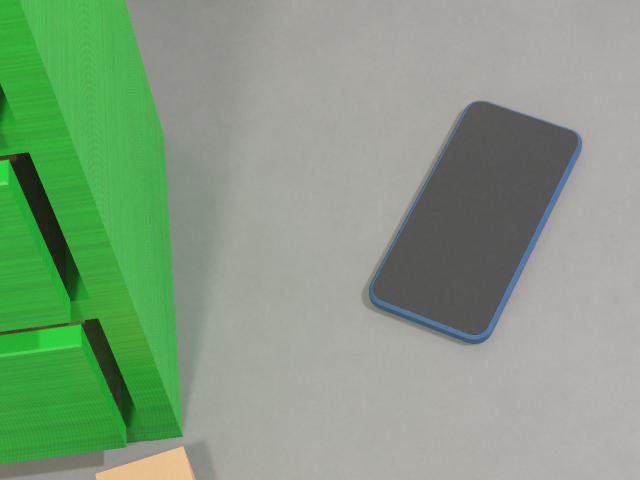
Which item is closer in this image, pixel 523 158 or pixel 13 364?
pixel 13 364

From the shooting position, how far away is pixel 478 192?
910 millimetres

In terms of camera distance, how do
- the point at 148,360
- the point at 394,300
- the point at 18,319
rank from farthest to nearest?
the point at 394,300 → the point at 148,360 → the point at 18,319

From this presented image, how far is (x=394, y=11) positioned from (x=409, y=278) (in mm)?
198

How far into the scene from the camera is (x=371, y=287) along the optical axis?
34.76 inches

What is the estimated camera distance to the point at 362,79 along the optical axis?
3.182ft

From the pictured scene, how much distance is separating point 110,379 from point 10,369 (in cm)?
8.2

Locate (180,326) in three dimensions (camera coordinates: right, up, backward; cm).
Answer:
(-7.8, -4.8, -89.0)

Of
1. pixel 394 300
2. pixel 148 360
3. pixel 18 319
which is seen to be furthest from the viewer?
pixel 394 300

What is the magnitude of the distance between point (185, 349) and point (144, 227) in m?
0.099

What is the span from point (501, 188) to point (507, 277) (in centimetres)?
5.9

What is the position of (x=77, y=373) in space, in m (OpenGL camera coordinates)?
(-0.115, -0.063, -0.759)

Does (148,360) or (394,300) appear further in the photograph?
(394,300)

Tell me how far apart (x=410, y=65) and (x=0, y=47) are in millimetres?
435

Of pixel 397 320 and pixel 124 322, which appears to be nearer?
pixel 124 322

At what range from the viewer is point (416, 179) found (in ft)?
3.044

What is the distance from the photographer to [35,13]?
1.905 ft

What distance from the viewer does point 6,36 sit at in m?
0.568

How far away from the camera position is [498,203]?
0.905m

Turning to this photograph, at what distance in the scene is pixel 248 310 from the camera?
89.1 cm

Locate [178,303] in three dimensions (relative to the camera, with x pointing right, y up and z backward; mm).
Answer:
(-79, -36, -898)

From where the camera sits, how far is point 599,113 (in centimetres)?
94.1

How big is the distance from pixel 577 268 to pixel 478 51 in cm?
16.3
